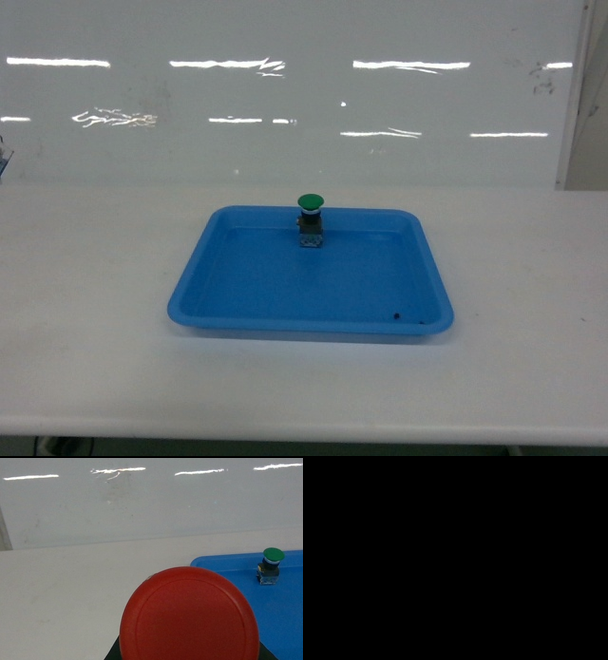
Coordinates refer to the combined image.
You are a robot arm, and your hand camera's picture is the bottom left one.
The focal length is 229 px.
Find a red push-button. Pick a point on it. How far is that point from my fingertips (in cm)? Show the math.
Where the fingertips would meet: at (178, 609), depth ≈ 10.0 cm
Red push-button: at (188, 628), depth ≈ 6.3 cm
Forward = object depth − fingertip depth = 6.3 − 10.0 = -3.7 cm
Right of the fingertips ≈ 0.0 cm
Down from the fingertips ≈ -0.3 cm
Total distance = √(forward² + right² + down²) = √((-3.7)² + 0.0² + (-0.3)²) = 3.7 cm
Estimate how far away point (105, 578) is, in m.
0.527
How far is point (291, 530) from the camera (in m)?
0.631
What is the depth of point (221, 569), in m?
0.513
